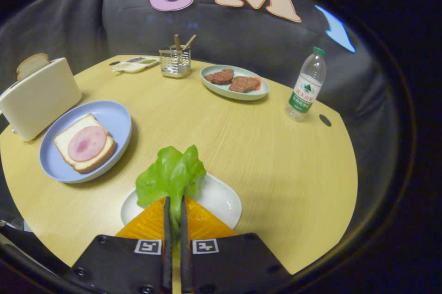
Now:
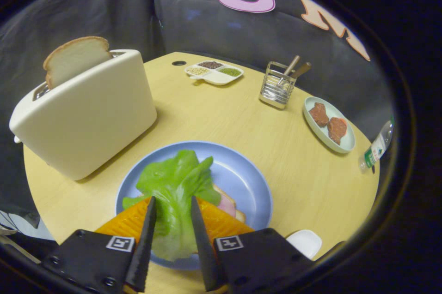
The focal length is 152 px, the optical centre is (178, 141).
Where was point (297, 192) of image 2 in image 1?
[179, 129]
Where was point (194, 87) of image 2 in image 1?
[115, 77]
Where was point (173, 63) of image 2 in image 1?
[110, 64]
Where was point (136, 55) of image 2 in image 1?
[61, 60]
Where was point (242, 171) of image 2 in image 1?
[120, 114]
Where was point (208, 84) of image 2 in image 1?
[125, 73]
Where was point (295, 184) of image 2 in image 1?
[177, 124]
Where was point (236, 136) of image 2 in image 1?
[131, 100]
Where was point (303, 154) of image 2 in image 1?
[191, 104]
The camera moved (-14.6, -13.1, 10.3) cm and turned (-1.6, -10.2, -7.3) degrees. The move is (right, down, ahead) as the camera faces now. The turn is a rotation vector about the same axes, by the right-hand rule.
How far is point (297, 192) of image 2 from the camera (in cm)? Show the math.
Same point in image 1: (179, 129)
Lens distortion: too large to triangulate
Depth by eye ≈ 18.4 cm
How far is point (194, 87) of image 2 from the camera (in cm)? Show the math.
Same point in image 1: (115, 77)
Lens distortion: too large to triangulate
Depth by eye ≈ 38.3 cm
